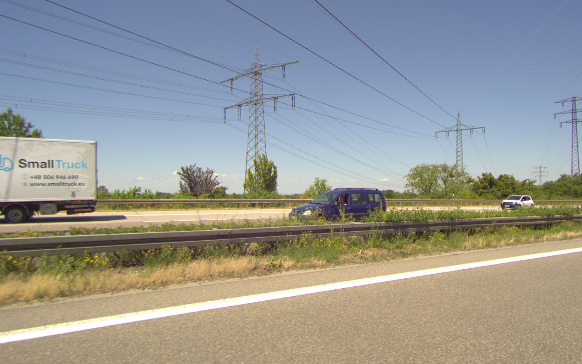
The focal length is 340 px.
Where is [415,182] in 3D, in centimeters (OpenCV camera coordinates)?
(2269, 3, 6191)

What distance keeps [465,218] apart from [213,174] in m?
25.6

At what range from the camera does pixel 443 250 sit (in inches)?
326

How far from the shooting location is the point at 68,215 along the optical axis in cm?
1514

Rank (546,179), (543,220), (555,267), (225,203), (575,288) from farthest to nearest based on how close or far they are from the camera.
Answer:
(546,179)
(225,203)
(543,220)
(555,267)
(575,288)

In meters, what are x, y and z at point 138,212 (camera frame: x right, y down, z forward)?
(-8.47, 1.64, 18.86)

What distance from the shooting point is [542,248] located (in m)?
8.74

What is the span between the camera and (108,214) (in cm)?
1737

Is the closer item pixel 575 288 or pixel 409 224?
pixel 575 288

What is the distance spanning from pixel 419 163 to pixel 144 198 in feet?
181

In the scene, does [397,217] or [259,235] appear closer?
[259,235]

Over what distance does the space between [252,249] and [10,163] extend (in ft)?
42.3

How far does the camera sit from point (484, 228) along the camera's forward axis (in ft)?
36.6

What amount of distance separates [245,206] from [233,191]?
490 centimetres

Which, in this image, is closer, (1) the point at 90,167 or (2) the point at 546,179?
(1) the point at 90,167

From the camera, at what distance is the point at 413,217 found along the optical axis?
31.8 feet

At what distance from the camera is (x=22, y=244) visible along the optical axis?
535 cm

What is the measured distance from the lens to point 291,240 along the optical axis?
24.8 ft

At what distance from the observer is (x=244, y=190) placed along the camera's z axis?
3026 centimetres

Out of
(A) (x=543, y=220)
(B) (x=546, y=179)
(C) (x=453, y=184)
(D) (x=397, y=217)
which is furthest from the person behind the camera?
(B) (x=546, y=179)

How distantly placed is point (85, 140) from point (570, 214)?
842 inches

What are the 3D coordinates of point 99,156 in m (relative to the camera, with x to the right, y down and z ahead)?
(-8.76, -1.13, 15.59)

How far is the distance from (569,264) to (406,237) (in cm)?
356
